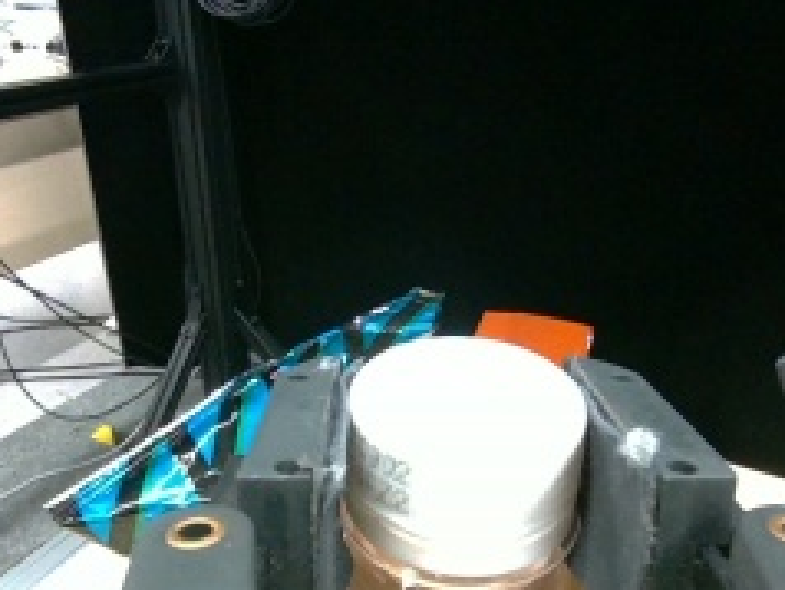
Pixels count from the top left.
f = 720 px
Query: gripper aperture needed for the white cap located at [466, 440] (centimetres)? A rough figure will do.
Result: 3 cm
